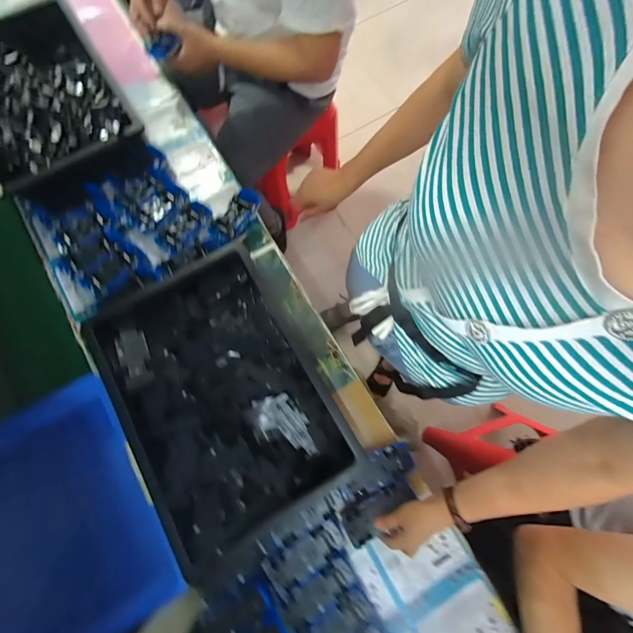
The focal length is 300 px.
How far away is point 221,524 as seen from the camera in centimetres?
44.9

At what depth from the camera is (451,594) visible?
1.695ft

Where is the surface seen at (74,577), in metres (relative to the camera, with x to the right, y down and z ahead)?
(-0.436, 0.470, 0.547)

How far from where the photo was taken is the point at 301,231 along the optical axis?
55.07 inches

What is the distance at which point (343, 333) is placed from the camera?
4.377 ft

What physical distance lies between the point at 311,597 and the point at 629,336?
56.4cm

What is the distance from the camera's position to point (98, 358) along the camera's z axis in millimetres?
524

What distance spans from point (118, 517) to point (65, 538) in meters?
0.09

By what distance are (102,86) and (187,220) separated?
335 millimetres

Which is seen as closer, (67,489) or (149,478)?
(149,478)

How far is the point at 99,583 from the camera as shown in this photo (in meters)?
0.54

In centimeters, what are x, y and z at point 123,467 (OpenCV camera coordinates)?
(-44.0, 34.2, 68.9)

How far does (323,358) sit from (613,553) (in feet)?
1.72

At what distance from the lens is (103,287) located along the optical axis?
0.60 metres

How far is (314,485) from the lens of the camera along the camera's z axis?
481mm

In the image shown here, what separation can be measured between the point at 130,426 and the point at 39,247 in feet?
1.57

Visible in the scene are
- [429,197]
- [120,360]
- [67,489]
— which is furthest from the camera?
[67,489]

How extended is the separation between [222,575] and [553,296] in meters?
0.56

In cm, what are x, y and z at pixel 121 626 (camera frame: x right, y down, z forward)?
(-30.2, 48.1, 47.0)

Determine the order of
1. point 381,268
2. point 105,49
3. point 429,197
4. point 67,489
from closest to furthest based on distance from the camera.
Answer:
1. point 429,197
2. point 381,268
3. point 67,489
4. point 105,49

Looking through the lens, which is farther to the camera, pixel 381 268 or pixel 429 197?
pixel 381 268

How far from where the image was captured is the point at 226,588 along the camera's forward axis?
47.7 cm
